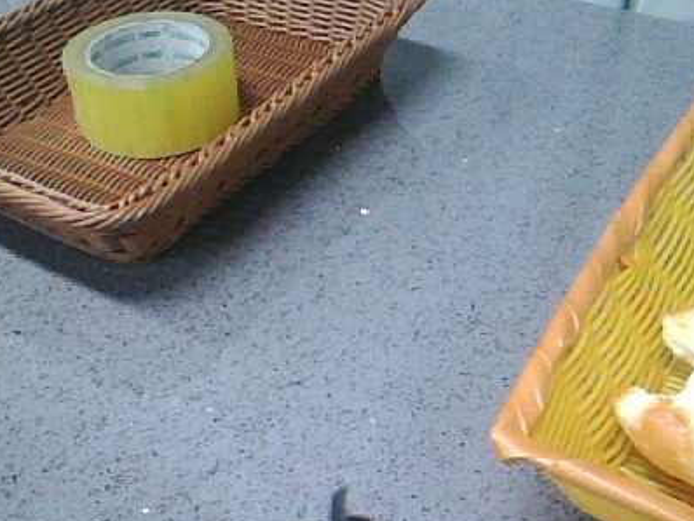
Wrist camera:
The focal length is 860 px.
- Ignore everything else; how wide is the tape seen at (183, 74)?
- 104 mm.
